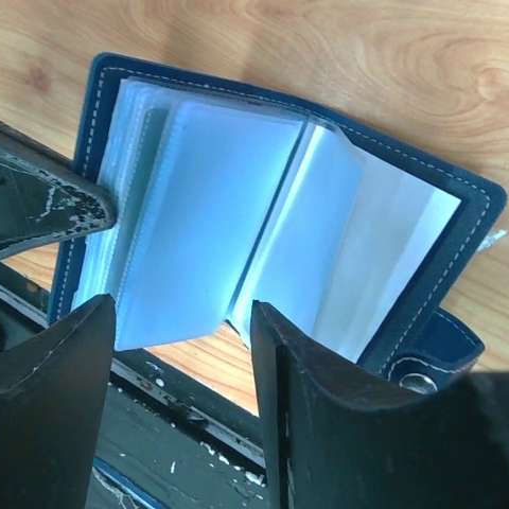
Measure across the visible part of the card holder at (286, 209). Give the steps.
Real size ≈ 10.5 cm
Opposite edges: (116, 201), (464, 260)
Size in pixels = √((464 - 116)² + (260 - 201)²) = 353 px
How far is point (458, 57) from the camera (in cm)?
14.6
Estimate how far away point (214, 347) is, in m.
0.223
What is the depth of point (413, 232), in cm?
14.1
